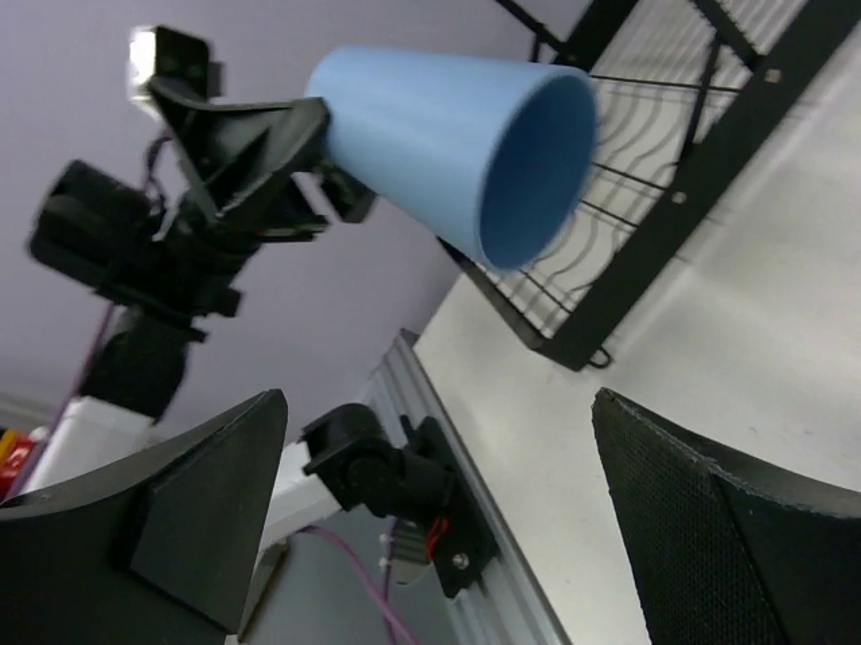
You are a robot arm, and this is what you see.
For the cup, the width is 0.076 meters.
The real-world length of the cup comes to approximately 0.128 meters.
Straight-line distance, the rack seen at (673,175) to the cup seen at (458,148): 0.220 meters.
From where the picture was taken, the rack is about 0.360 meters away.
